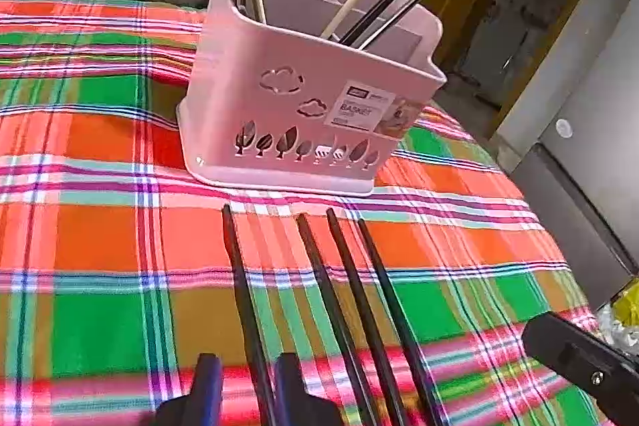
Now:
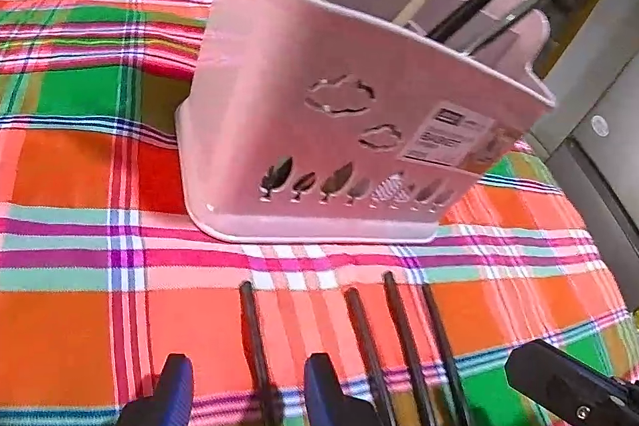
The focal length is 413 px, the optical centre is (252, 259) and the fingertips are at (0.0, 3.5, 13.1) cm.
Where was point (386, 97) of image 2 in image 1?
[311, 81]
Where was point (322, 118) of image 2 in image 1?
[270, 96]
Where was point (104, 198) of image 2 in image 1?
[129, 157]
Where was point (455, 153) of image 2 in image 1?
[369, 120]
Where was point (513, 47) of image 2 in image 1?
[419, 46]
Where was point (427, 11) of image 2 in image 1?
[344, 25]
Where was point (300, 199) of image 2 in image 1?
[263, 155]
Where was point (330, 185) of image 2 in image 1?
[282, 145]
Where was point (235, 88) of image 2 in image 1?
[217, 81]
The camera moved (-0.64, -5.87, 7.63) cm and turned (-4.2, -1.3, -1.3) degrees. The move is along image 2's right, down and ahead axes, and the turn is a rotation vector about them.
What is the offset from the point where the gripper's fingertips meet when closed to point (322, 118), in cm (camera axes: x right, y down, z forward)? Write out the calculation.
Same point in image 1: (270, 96)
Lens distortion: too large to triangulate
Depth ≈ 13.5 cm
Right of the camera ≈ 2.4 cm
Down from the camera ≈ -4.9 cm
Offset = (right, down, depth) - fingertips = (2.4, -4.9, 13.5) - (0.0, 3.5, 13.1) = (2.4, -8.4, 0.4) cm
Would closing now pinch that exact spot? no
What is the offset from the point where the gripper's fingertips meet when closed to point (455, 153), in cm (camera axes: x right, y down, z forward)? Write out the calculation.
Same point in image 1: (369, 120)
Lens distortion: too large to triangulate
Depth ≈ 16.4 cm
Right of the camera ≈ 9.1 cm
Down from the camera ≈ -4.7 cm
Offset = (right, down, depth) - fingertips = (9.1, -4.7, 16.4) - (0.0, 3.5, 13.1) = (9.1, -8.2, 3.3) cm
Would closing now pinch that exact spot? no
